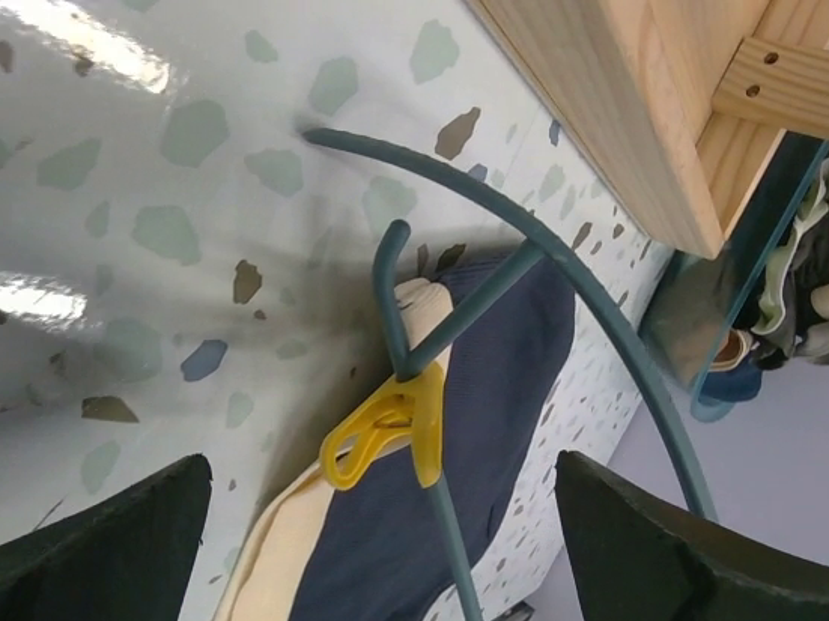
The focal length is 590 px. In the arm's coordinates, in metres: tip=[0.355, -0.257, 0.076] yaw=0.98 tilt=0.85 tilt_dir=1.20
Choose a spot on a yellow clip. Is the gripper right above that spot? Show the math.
Yellow clip: at (403, 409)
Going straight down, the gripper lands at: (229, 353)
Error right in the picture: about 0.025 m
Error up in the picture: about -0.009 m
Picture right, in the arm's axes = (cos(yaw), sin(yaw)) = (cos(0.98), sin(0.98)) = (0.557, 0.830)
Picture up, in the arm's axes = (-sin(yaw), cos(yaw)) = (-0.830, 0.557)
Move = error right * picture right + error up * picture up = 0.025 * (0.557, 0.830) + (-0.009) * (-0.830, 0.557) = (0.021, 0.016) m
New position = tip + move = (0.355, -0.257) + (0.021, 0.016) = (0.376, -0.241) m
Distance to move = sqrt(0.021^2 + 0.016^2) = 0.026 m
Lined up (within 0.02 m)? 0.026 >= 0.02, so no
